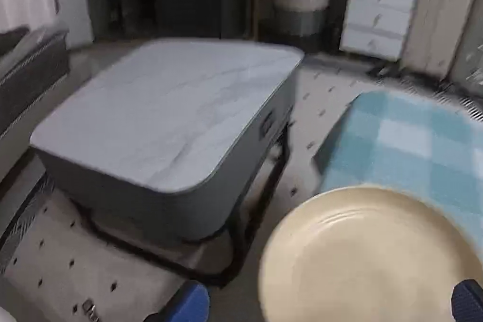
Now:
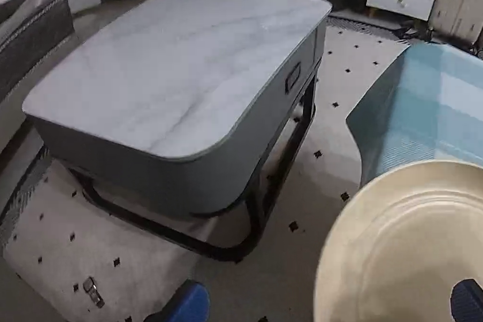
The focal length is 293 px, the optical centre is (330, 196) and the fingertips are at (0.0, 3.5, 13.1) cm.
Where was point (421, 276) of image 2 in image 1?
[346, 281]
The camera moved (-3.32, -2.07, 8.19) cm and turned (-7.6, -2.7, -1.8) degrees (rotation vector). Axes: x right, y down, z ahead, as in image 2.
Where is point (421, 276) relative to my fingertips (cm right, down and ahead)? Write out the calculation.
Match in image 1: (346, 281)
Lens distortion: too large to triangulate
Depth by eye ≈ 16.6 cm
Right of the camera ≈ 5.5 cm
Down from the camera ≈ 4.8 cm
From the fingertips = (right, down, depth) - fingertips = (5.5, 4.8, 16.6) - (0.0, 3.5, 13.1) = (5.5, 1.3, 3.5) cm
Between the fingers? no
